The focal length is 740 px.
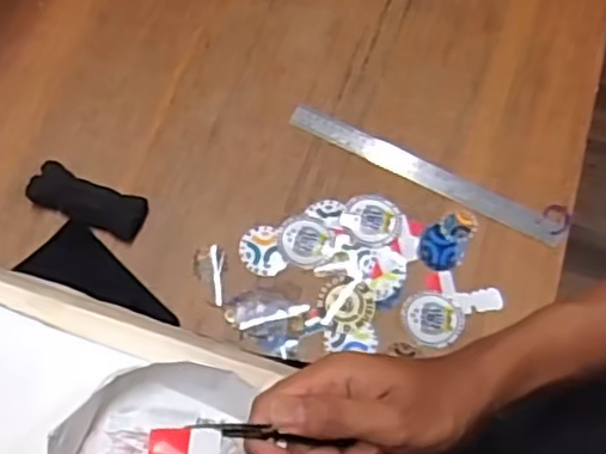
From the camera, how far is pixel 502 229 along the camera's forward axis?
0.811 metres

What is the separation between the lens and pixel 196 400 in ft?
1.901

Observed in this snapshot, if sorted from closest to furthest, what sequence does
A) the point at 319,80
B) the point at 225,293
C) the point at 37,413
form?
1. the point at 37,413
2. the point at 225,293
3. the point at 319,80

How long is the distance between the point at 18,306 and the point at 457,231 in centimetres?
45.2

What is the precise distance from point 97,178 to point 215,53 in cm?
20.8

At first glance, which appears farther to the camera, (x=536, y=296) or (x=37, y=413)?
(x=536, y=296)

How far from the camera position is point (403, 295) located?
0.787 m

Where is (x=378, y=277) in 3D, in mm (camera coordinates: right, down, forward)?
(80, 54, 794)

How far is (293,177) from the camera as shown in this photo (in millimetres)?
838

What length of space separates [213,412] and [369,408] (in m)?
0.228

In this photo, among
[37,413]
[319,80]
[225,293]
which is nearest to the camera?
[37,413]

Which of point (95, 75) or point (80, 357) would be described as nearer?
point (80, 357)

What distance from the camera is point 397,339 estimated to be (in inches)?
30.37

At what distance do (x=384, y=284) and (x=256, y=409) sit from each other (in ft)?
1.388

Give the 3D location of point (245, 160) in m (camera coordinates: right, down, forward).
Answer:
(-0.065, -0.076, 0.849)

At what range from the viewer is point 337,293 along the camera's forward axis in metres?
0.788

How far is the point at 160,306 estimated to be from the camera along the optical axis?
78.6 centimetres

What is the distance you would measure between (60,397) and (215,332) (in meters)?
0.214

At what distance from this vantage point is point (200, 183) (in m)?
0.836

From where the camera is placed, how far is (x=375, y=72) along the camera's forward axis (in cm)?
87.3

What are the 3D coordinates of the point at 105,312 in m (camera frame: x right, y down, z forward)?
(-0.165, 0.071, 0.623)

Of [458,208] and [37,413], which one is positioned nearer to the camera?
[37,413]

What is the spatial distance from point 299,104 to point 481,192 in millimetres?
232
